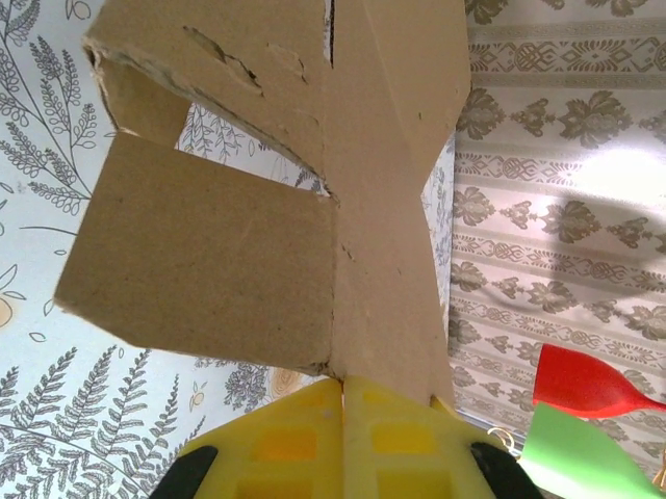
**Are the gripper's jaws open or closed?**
The gripper looks closed, with its two jaws meeting in the middle.

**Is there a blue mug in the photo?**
No, there is no blue mug in view.

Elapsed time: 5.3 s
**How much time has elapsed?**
5.3 s

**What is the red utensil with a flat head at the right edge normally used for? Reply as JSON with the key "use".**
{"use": "scraping, spreading or mixing food"}

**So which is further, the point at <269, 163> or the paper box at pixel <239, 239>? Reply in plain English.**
Between the point at <269, 163> and the paper box at pixel <239, 239>, the one lying at greater depth is the point at <269, 163>.

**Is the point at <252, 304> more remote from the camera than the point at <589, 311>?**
No.

